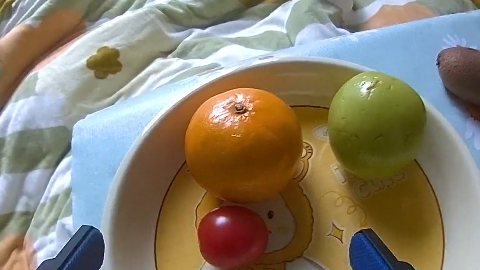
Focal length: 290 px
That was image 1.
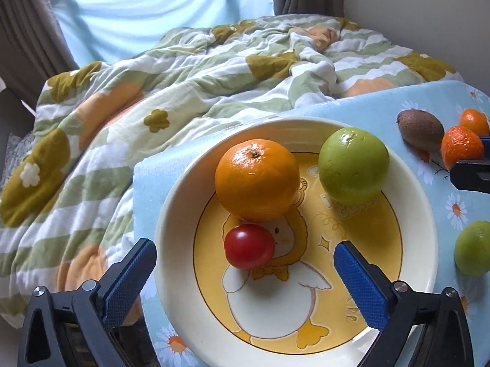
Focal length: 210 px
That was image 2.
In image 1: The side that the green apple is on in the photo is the right.
